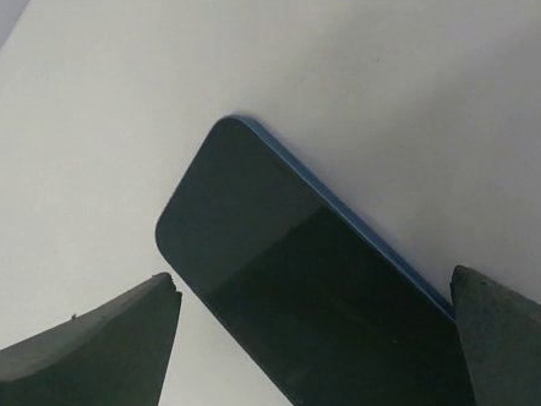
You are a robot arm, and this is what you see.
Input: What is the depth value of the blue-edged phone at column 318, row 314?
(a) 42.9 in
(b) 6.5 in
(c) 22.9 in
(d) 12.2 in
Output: b
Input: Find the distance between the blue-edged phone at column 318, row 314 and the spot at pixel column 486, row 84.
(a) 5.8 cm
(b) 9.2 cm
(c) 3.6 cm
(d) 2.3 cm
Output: b
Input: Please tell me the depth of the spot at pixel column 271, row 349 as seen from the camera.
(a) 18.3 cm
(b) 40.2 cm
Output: a
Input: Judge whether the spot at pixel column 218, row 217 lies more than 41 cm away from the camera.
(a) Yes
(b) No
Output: b
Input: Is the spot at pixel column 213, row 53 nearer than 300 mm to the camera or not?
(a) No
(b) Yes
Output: b
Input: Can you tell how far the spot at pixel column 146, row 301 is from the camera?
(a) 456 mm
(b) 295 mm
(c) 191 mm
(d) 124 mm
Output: d
